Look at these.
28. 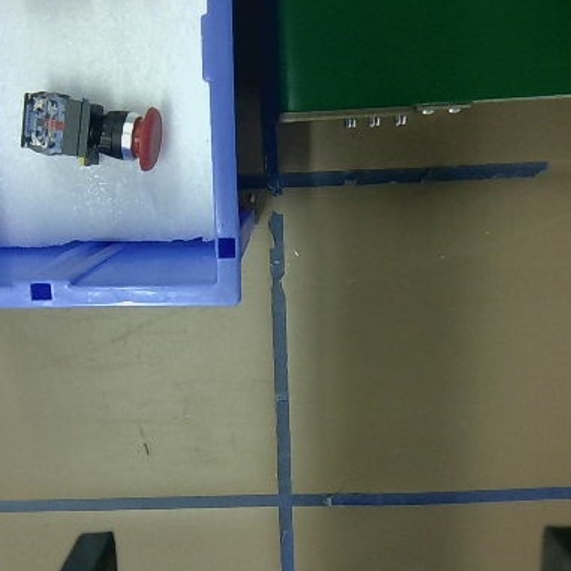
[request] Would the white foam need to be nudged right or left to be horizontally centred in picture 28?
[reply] right
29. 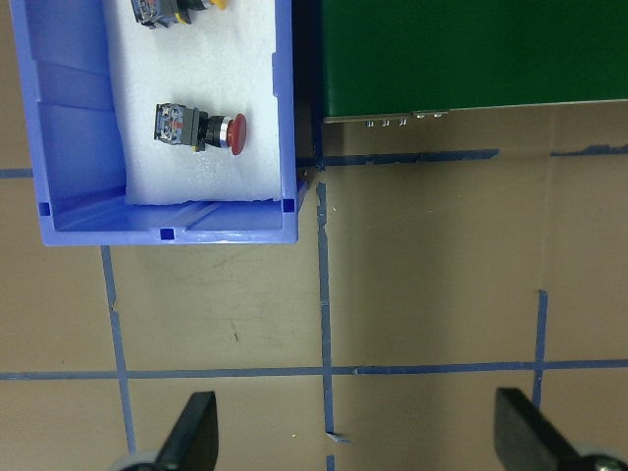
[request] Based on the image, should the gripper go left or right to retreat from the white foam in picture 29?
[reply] right
